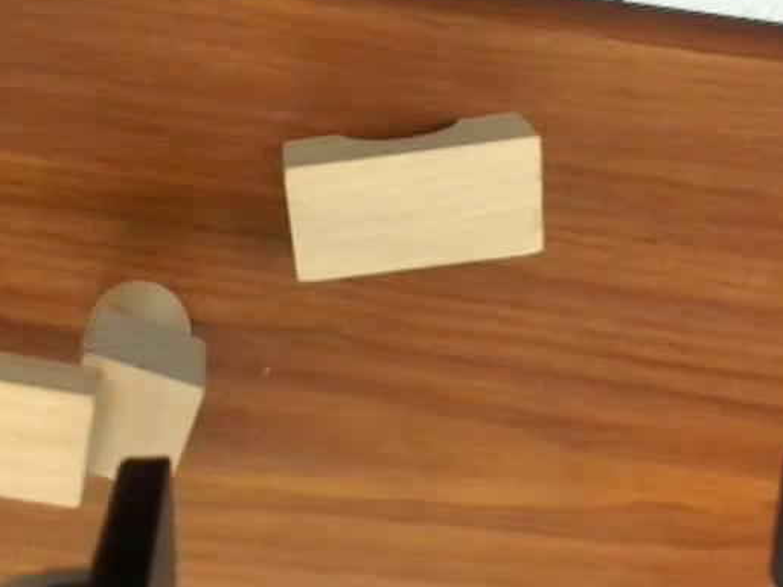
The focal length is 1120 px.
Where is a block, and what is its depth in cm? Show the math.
Location: (422, 202)
Edge pixels: (288, 213), (541, 181)
Size in pixels = sqrt((541 - 288)**2 + (213 - 181)**2) = 255 px
Physical size ~ 6.3 cm
Depth = focal length * physical size / size in pixels = 1120 * 6.3 / 255 = 27.7 cm
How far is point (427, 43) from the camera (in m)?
0.301
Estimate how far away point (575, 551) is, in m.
0.382
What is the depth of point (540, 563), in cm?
38.4
